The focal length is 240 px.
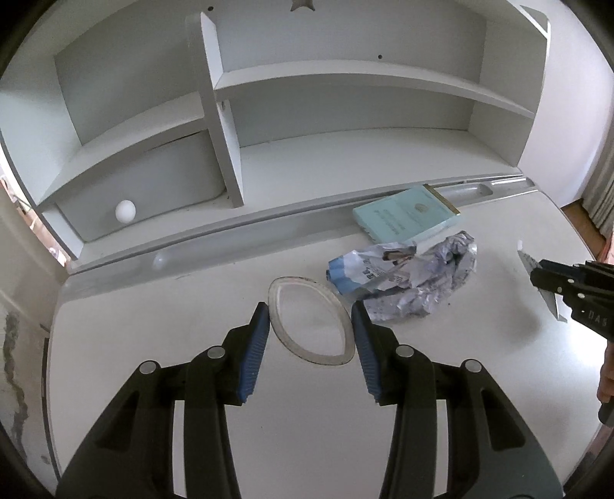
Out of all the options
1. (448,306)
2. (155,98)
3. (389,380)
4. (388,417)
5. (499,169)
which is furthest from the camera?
(499,169)

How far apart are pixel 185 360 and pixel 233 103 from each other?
314 millimetres

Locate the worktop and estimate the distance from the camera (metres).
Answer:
(154, 346), 0.149 metres

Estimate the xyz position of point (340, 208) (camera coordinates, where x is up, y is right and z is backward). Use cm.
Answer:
(4.5, 3.5, -23.8)

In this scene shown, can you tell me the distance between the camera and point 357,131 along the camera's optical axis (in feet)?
1.203

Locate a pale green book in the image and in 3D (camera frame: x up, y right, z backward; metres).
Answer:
(407, 217), at (0.034, 0.097, -0.212)

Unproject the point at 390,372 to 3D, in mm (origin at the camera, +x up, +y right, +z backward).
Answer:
(-40, 28, -68)

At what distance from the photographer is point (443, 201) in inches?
8.80

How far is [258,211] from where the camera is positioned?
23.9 cm

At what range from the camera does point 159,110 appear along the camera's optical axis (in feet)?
0.719

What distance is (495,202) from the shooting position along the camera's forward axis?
0.264 meters

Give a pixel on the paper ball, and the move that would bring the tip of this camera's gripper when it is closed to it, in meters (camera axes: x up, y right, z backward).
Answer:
[407, 280], offset (0.015, 0.070, -0.022)

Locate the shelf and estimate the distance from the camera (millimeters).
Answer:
(345, 77), 162 millimeters

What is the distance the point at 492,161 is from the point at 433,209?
29.3 centimetres

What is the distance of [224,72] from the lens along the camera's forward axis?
0.225 m

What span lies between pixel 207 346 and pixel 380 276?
0.136 metres

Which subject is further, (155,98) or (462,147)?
(462,147)

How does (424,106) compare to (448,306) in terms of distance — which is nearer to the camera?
(448,306)

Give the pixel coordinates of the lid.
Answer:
(310, 321)

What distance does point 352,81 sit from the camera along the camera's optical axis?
16.6 centimetres

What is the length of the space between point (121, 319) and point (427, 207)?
32.3cm

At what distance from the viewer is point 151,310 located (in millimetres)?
170
